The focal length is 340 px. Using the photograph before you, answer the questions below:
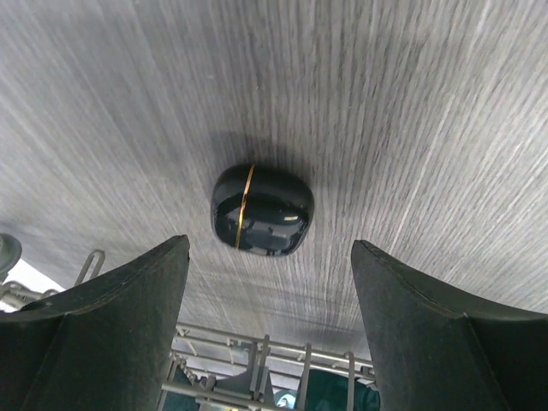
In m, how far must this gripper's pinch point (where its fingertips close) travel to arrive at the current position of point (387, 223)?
0.057

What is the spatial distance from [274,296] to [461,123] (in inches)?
7.71

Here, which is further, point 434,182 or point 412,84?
point 434,182

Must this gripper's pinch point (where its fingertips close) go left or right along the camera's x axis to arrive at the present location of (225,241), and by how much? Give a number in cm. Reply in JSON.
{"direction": "left", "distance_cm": 2.0}

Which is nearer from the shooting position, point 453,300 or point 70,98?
point 453,300

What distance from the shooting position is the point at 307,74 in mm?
104

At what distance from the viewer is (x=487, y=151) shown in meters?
0.114

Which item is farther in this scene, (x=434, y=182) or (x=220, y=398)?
(x=220, y=398)

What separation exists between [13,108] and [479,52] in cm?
17.7

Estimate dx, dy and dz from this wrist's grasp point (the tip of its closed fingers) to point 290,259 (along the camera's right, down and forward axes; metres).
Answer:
(0.012, 0.016, 0.059)

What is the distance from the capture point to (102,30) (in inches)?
4.15

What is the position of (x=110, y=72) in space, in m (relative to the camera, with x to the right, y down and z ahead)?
(-0.059, -0.047, 0.118)

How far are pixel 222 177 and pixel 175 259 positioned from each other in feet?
0.123

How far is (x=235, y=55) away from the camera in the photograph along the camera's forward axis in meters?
0.103

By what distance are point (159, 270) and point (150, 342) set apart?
2.3 cm

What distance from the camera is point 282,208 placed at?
0.134 m

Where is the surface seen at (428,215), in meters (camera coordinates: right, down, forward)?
(0.068, 0.005, 0.148)

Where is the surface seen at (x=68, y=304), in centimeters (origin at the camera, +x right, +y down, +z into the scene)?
(-4.6, 2.2, 7.4)

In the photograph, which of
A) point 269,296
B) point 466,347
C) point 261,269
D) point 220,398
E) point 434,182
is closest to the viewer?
point 466,347

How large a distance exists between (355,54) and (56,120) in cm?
12.8

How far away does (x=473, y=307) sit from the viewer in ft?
0.231

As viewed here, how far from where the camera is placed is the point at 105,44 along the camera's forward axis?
109 mm

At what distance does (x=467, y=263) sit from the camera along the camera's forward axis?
6.79 inches

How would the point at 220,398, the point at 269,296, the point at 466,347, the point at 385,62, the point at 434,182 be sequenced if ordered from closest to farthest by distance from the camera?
1. the point at 466,347
2. the point at 385,62
3. the point at 434,182
4. the point at 220,398
5. the point at 269,296

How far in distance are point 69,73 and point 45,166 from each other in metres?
0.077

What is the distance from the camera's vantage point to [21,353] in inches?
2.07

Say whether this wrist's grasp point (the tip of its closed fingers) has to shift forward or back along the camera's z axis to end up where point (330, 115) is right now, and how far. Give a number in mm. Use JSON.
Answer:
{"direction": "back", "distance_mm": 35}
